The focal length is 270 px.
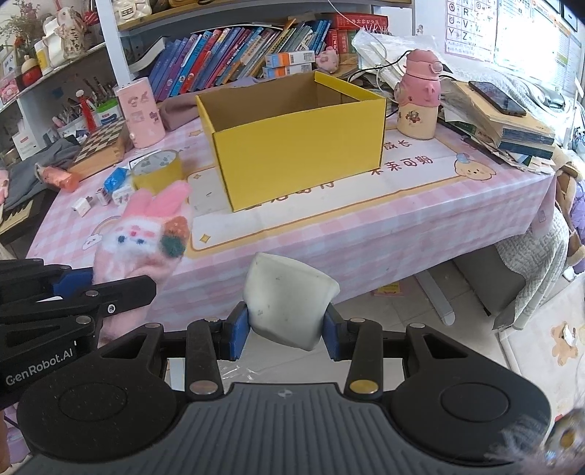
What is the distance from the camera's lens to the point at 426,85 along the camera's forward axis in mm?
386

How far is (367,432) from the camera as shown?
4.1 centimetres

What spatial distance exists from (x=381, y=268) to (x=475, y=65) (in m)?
1.397

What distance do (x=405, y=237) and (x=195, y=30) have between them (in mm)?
898

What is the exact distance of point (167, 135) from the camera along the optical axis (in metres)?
0.595

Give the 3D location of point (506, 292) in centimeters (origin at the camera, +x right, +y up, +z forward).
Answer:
(79.5, -17.5, 72.5)

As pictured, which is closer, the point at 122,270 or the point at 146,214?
the point at 122,270

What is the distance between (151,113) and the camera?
0.524 metres

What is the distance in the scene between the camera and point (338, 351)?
96mm

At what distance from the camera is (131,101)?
1.555 feet

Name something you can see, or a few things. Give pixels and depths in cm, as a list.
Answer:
- white eraser block (288, 305): 13.0 cm
- open yellow box (292, 135): 30.9 cm
- table (420, 204): 34.2 cm

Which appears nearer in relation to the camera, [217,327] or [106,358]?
[106,358]

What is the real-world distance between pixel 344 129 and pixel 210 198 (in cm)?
21.2

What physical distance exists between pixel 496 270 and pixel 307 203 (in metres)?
0.824

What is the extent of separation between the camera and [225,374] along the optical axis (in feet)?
2.942

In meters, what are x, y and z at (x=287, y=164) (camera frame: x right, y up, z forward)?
(0.005, 0.101, 0.337)

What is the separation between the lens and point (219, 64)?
684 millimetres

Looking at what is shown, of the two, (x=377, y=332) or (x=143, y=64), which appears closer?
(x=377, y=332)
